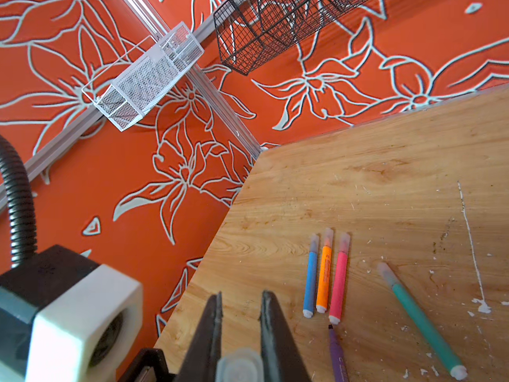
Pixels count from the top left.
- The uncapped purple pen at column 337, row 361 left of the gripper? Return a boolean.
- false
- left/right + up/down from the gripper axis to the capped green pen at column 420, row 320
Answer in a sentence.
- To line the gripper up with the capped green pen at column 420, row 320 in its own frame, it should move 8.1 inches to the right and 8.0 inches down.
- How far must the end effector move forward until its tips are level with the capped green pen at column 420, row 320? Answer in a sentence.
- The approach-axis offset between the TCP and the capped green pen at column 420, row 320 is 5.0 inches.
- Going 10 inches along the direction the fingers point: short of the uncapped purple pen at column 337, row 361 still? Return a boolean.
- false
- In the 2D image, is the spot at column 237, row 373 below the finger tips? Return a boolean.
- True.
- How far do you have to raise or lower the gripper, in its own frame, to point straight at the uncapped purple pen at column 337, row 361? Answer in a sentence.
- The TCP, moving up or down in gripper coordinates to center on the uncapped purple pen at column 337, row 361, needs to go 10.7 inches down.
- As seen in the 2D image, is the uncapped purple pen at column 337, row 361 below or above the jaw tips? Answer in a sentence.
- In the 2D image, the uncapped purple pen at column 337, row 361 is below the jaw tips.
